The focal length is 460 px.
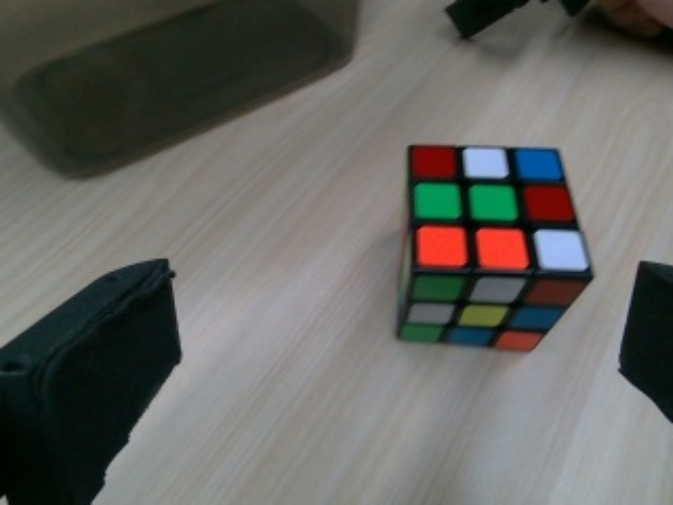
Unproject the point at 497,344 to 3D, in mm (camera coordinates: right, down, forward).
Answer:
(64, 36, 177)

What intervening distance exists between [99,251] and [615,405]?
229 mm

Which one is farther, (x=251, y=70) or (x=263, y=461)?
(x=251, y=70)

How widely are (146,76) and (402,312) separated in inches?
6.30

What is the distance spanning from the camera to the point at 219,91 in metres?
0.244

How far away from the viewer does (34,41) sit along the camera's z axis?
0.178 metres

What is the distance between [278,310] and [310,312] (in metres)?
0.014

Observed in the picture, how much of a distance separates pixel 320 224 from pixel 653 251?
0.156 meters

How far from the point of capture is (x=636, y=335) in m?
0.080

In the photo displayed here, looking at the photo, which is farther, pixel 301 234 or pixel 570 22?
pixel 570 22

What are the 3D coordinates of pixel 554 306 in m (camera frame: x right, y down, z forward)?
(0.074, 0.018, 0.150)

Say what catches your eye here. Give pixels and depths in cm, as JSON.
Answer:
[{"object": "puzzle cube", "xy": [493, 249], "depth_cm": 14.1}]

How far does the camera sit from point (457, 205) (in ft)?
0.494

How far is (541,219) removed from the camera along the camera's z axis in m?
0.146

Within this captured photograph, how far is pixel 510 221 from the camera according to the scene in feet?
0.479

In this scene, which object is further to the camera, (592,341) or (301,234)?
(301,234)

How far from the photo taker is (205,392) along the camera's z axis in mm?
178

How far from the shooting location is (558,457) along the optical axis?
6.25 inches
